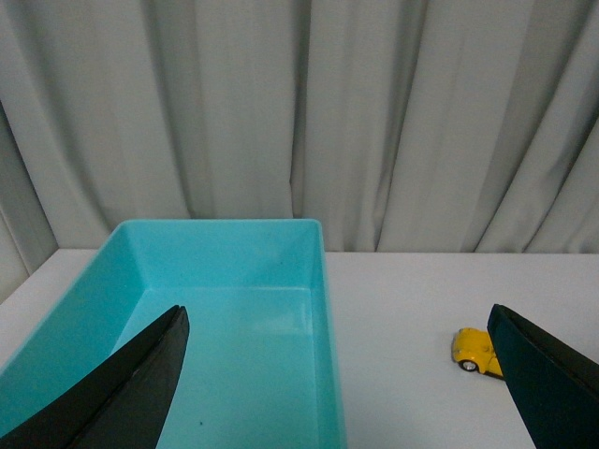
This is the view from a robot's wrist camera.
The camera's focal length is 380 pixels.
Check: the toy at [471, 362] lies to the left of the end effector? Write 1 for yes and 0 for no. 0
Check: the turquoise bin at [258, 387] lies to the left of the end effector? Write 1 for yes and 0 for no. 1
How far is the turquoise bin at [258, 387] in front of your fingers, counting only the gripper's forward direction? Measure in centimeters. 16.3
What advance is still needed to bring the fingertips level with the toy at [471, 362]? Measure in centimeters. 18.4
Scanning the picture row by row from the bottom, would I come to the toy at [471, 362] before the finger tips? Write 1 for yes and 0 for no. 1
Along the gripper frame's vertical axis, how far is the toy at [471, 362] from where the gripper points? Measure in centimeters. 23.9 down
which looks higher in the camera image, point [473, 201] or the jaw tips point [473, 201]
